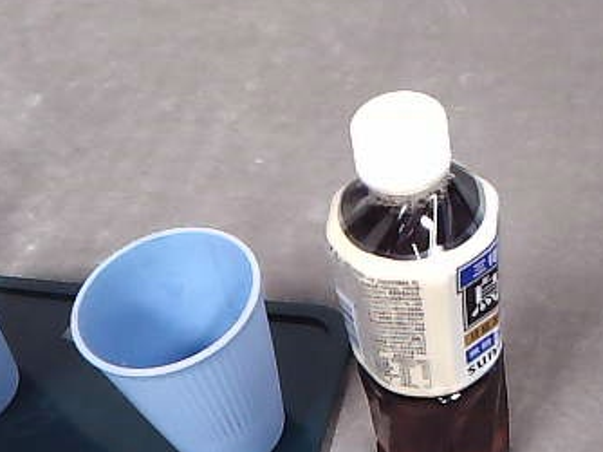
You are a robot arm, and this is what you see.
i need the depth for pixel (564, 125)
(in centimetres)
54.4

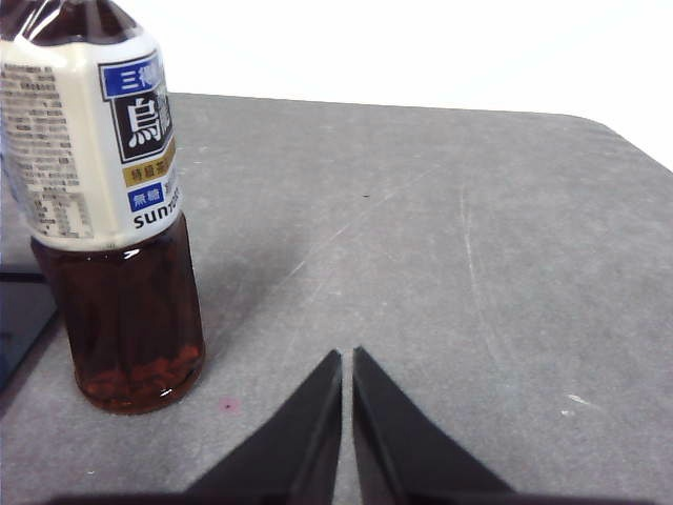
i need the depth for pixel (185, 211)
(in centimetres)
39.7

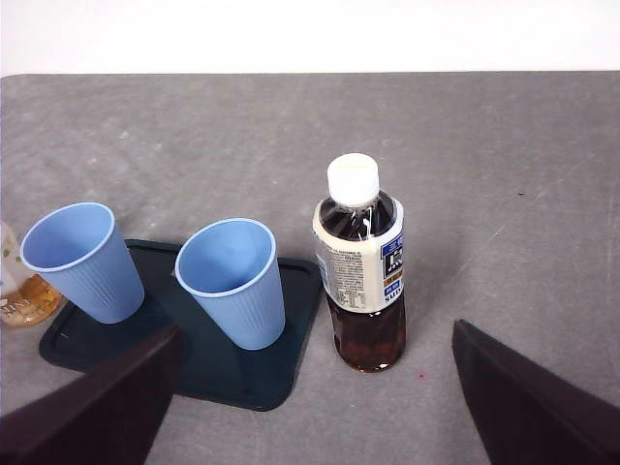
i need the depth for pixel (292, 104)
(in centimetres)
69.7

